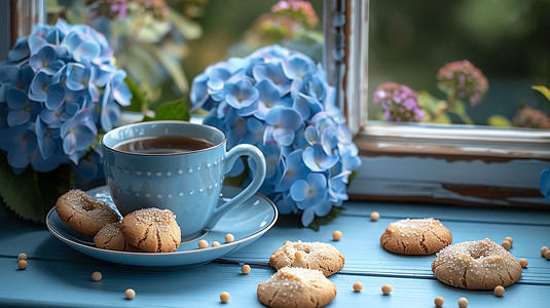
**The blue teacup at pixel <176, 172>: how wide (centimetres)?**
7.3 centimetres.

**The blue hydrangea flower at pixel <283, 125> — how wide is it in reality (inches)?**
5.1 inches.

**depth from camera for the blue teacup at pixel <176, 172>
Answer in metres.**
0.628 metres.

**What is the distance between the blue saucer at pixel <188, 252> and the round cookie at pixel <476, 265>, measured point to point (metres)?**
0.180 metres.

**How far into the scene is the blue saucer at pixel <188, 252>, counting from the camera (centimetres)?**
61.3 centimetres.

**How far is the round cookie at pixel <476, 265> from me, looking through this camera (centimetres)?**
61.4 centimetres.

